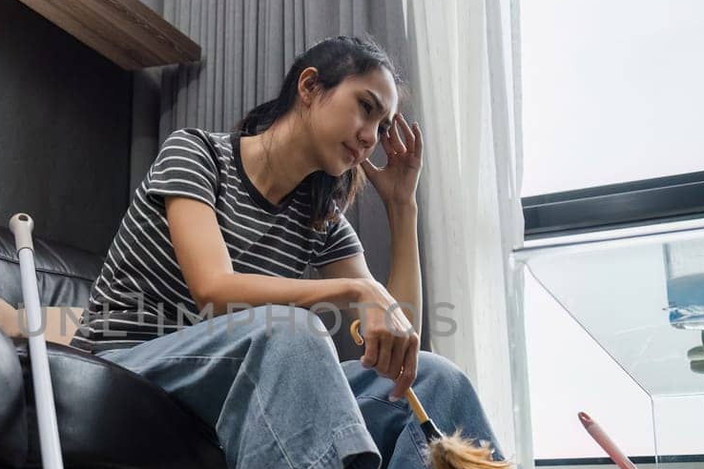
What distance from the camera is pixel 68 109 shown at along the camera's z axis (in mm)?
2825

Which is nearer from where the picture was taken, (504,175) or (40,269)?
(40,269)

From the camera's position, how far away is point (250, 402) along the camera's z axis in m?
1.19

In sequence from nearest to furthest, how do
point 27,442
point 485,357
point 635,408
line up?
point 27,442 → point 635,408 → point 485,357

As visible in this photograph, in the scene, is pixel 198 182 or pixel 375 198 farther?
pixel 375 198

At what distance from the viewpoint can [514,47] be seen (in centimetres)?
267

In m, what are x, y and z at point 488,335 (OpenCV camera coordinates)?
(0.32, 0.24, 2.53)

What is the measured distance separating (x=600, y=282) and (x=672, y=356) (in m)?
0.17

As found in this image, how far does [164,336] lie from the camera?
135 centimetres

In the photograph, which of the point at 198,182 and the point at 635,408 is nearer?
the point at 635,408

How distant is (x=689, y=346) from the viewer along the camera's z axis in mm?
1121

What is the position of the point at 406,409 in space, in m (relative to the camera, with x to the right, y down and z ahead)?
(0.07, 0.24, 1.45)

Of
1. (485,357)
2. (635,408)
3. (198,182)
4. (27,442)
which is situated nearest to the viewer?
(27,442)

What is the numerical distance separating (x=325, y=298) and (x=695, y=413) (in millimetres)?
453

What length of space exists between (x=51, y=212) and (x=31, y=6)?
0.53m

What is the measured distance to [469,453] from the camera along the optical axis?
4.08 ft

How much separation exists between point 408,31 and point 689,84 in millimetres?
709

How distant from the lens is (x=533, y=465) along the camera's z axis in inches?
39.9

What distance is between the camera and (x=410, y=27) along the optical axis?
278 cm

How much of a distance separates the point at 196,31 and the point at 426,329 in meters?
1.18

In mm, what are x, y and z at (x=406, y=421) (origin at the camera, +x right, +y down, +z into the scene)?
(74, 258, 1447)

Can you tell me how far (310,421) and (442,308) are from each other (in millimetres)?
1409

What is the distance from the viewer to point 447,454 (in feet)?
4.09
